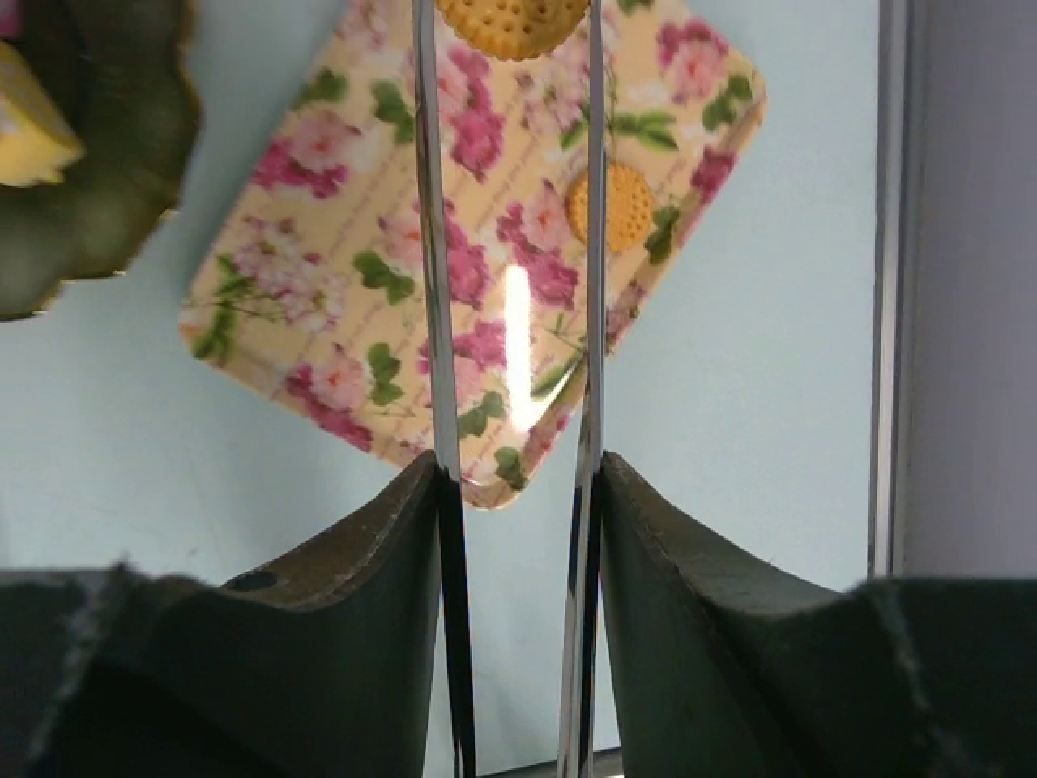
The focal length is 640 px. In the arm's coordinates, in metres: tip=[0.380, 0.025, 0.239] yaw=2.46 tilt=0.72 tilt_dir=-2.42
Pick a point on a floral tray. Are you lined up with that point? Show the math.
Floral tray: at (303, 307)
Going straight down, the gripper lands at: (468, 353)
Offset right in the image ≈ -0.090 m
Offset up in the image ≈ 0.029 m
Image right, in the arm's axes = (cos(yaw), sin(yaw)) = (cos(2.46), sin(2.46)) = (-0.777, 0.630)
Image up, in the arm's axes = (-sin(yaw), cos(yaw)) = (-0.630, -0.777)
Move = offset right × image right + offset up × image up = -0.090 × (-0.777, 0.630) + 0.029 × (-0.630, -0.777) = (0.052, -0.079) m
Target = tip + move = (0.380, 0.025) + (0.052, -0.079) = (0.432, -0.054) m
Distance to move = √(0.052² + (-0.079)²) = 0.095 m
Lined up (within 0.02 m)? 0.095 ≥ 0.02, so no
